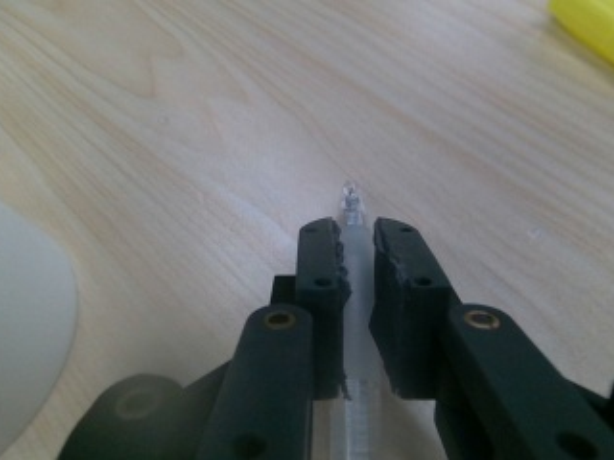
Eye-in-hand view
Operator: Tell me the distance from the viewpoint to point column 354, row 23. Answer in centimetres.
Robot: 16.8cm.
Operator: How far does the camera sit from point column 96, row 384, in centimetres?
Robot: 11.2cm.
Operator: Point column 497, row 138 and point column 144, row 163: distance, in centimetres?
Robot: 12.0cm.
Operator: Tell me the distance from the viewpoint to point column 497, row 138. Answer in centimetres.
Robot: 13.5cm.
